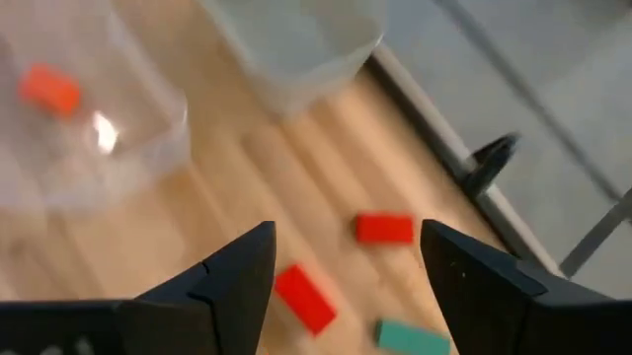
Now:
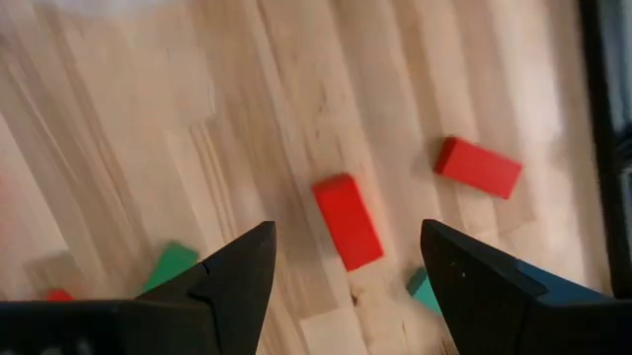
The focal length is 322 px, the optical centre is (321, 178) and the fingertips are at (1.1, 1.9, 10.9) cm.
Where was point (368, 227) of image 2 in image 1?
[318, 295]
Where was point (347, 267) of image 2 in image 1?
[313, 332]
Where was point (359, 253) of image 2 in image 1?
[318, 318]
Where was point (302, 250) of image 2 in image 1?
[278, 338]
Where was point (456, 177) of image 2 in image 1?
[372, 239]
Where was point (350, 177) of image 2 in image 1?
[297, 266]
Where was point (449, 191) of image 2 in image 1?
[375, 255]
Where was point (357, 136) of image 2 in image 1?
[293, 235]
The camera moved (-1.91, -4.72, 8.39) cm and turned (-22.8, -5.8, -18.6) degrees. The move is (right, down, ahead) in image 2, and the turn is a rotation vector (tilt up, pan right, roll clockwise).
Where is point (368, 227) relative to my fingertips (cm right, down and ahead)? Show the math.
In image 1: (318, 295)
Lens distortion: small
With the camera's turn undone = (318, 295) rotated by (22.8, 5.8, 18.6) degrees = (335, 163)
Disparity in y = 163 - 227 = -64 px
Pixels from centre = 163 - 178 = -15 px
Depth = (focal length * move down - pixels from centre * move ahead) / disparity = (322 * (-4.72) - (-15) * 8.39) / (-64) = (-1519.84 - (-125.85)) / (-64) = -1393.99 / (-64) = 21.8 cm
Right of the camera = (x - centre x) * depth / focal length = (368 - 321) * 21.8 / 322 = 3.2 cm
Down from the camera = (y - centre y) * depth / focal length = (227 - 178) * 21.8 / 322 = 3.3 cm
Offset = (right, down, depth) - fingertips = (3.2, 3.3, 21.8) - (1.1, 1.9, 10.9) = (2.1, 1.4, 10.9) cm
Between the fingers? no
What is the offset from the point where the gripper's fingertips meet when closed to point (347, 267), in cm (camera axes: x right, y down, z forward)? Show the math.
In image 1: (313, 332)
Lens distortion: small
With the camera's turn undone = (313, 332) rotated by (22.8, 5.8, 18.6) degrees = (320, 191)
Disparity in y = 191 - 267 = -76 px
Pixels from centre = 191 - 178 = 13 px
Depth = (focal length * move down - pixels from centre * move ahead) / disparity = (322 * (-4.72) - 13 * 8.39) / (-76) = (-1519.84 - 109.07) / (-76) = -1628.91 / (-76) = 21.4 cm
Right of the camera = (x - centre x) * depth / focal length = (347 - 321) * 21.4 / 322 = 1.7 cm
Down from the camera = (y - centre y) * depth / focal length = (267 - 178) * 21.4 / 322 = 5.9 cm
Offset = (right, down, depth) - fingertips = (1.7, 5.9, 21.4) - (1.1, 1.9, 10.9) = (0.6, 4.0, 10.5) cm
Between the fingers? no
